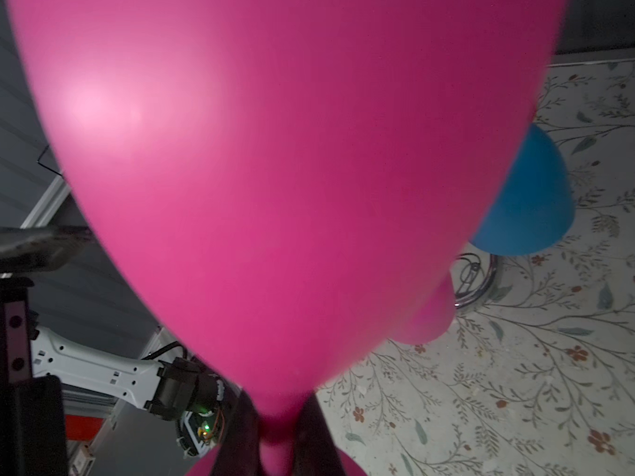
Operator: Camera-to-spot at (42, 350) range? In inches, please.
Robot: 16.2
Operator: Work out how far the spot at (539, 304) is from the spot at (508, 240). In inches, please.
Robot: 7.9
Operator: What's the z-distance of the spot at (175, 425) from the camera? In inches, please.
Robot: 23.6
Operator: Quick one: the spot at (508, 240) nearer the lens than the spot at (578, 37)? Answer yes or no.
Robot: yes
